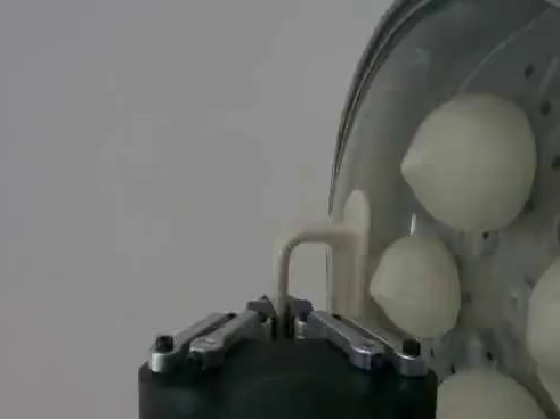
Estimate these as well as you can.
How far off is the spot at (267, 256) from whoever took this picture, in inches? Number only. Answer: 18.8
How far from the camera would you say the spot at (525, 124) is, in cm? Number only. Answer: 18.6
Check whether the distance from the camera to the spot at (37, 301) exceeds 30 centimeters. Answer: Yep.
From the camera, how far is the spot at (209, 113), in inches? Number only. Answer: 18.2
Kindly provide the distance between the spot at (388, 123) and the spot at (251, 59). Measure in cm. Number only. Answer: 27.1
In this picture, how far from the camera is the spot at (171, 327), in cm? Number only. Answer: 46.7
